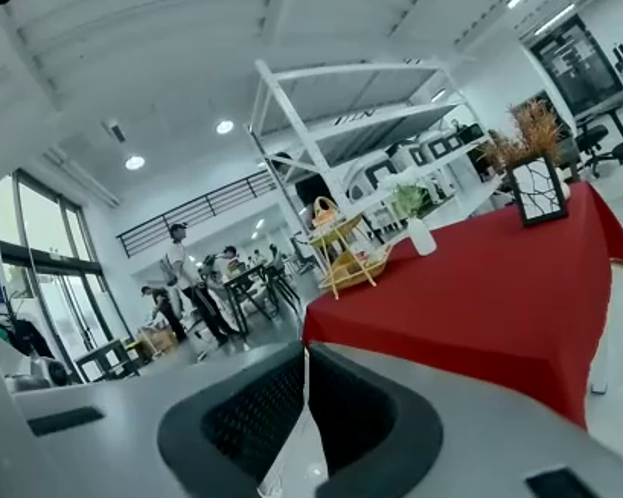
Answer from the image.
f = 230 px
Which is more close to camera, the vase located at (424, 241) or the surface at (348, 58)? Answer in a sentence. Looking at the vase located at (424, 241) and the surface at (348, 58), what sits nearer the lens is the vase located at (424, 241).
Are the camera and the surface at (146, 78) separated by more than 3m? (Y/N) N
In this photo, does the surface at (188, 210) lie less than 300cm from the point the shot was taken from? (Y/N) N
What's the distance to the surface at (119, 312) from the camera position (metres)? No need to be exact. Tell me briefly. The surface at (119, 312) lies at roughly 4.66m from the camera.
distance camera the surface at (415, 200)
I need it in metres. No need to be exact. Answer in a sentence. The range from the camera to the surface at (415, 200) is 0.67m.
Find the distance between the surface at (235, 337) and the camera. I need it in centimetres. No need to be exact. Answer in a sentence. In camera coordinates, the surface at (235, 337) has a depth of 295cm.
